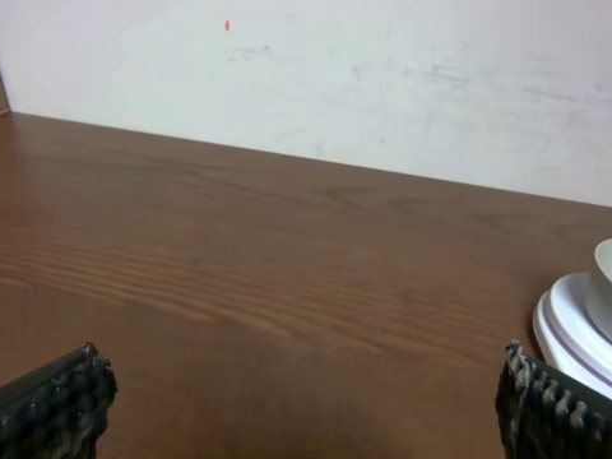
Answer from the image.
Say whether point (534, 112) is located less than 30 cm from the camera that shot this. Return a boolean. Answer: false
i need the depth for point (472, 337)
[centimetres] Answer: roughly 34.2 cm
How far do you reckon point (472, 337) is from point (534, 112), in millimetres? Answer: roughly 355 mm
